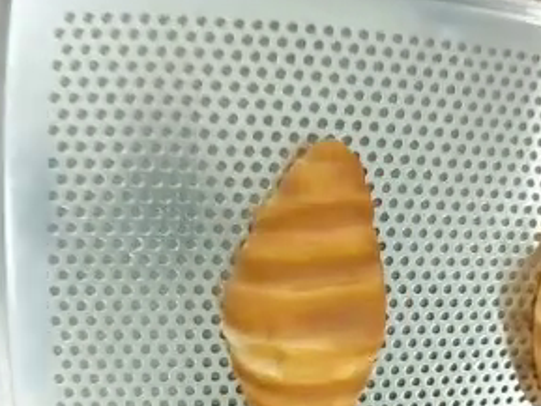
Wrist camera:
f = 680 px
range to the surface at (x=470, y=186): 32 centimetres
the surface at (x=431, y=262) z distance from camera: 32 centimetres
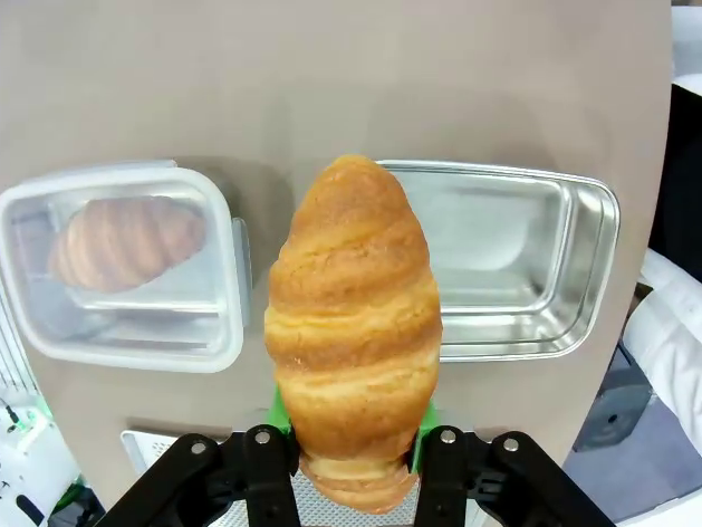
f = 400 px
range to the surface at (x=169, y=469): 8 centimetres
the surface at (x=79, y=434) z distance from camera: 37 centimetres
